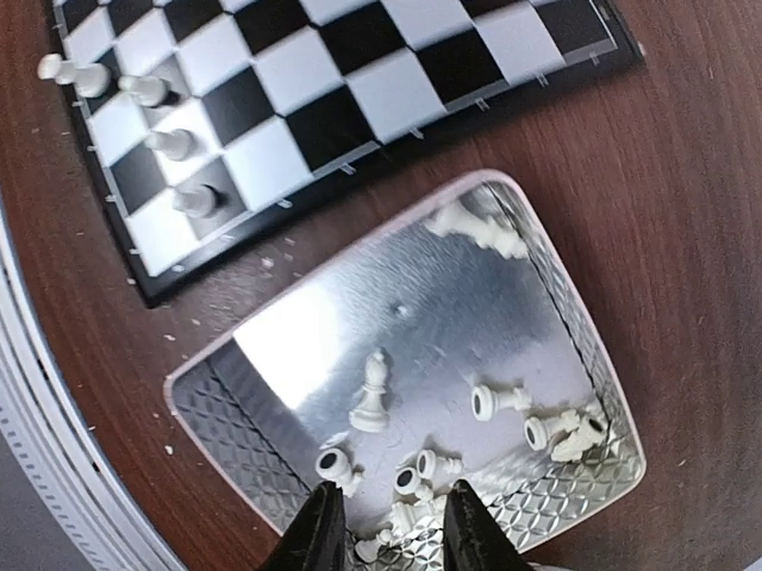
The gap between the jaw tips and the small pawn located at (430, 463) is about 0.11 metres.
The gap between the jaw tips and the board located at (305, 98) is about 0.16 metres.
The gap between the jaw tips and the tray located at (454, 312) is about 0.11 metres.
